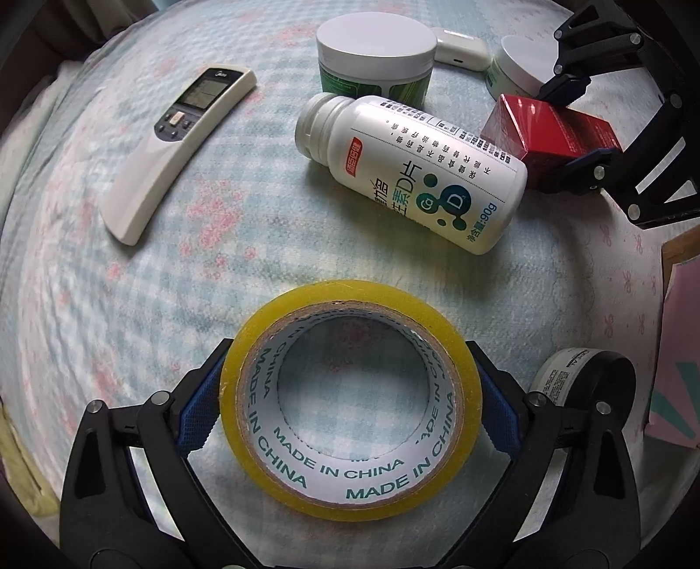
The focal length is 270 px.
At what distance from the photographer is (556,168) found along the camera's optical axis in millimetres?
110

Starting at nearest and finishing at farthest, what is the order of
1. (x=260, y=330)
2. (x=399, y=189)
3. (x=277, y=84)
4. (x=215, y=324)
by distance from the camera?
(x=260, y=330), (x=399, y=189), (x=215, y=324), (x=277, y=84)

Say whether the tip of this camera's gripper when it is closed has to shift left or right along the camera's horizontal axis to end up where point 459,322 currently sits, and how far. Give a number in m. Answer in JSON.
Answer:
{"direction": "right", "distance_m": 0.052}

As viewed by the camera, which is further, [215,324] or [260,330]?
[215,324]

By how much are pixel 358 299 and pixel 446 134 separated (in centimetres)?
7.4

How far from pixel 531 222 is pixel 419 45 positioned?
117mm

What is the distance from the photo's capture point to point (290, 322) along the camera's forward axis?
0.292 feet

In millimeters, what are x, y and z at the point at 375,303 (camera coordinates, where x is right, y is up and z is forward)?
(8, -11, 89)

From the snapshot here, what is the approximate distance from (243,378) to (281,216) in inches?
3.36

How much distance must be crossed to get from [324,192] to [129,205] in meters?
0.138

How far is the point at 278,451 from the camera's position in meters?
0.090

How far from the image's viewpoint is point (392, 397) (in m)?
0.115

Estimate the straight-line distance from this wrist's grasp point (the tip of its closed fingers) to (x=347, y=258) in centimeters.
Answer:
4.0

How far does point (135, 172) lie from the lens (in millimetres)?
141

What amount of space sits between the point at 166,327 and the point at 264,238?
80 millimetres

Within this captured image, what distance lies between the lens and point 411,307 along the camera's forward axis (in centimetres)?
8.8

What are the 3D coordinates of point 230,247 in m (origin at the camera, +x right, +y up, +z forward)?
(-0.065, 0.011, 0.137)

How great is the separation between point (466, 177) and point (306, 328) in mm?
91

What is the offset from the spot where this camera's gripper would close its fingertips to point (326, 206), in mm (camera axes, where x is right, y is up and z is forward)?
(-12, 67, 8)

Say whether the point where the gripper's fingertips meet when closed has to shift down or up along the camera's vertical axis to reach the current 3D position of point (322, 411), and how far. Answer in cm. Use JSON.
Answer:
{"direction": "down", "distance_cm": 3.3}

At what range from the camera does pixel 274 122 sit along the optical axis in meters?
0.154

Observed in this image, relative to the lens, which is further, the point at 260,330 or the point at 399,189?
the point at 399,189

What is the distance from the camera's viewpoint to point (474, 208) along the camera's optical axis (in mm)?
94

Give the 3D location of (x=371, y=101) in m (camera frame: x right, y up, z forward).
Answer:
(0.009, 0.075, 0.105)

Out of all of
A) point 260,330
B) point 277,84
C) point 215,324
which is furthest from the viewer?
point 277,84

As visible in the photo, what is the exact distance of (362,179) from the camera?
0.115 m
